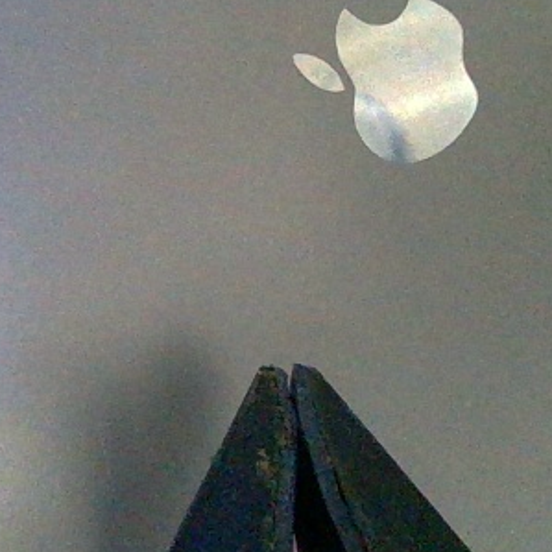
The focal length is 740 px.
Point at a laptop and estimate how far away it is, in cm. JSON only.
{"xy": [12, 26], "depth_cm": 11.6}
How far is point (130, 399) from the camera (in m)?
0.118
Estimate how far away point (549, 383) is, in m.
0.157
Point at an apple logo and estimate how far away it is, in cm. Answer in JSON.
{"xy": [405, 63], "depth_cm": 14.8}
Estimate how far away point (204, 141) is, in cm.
12.8
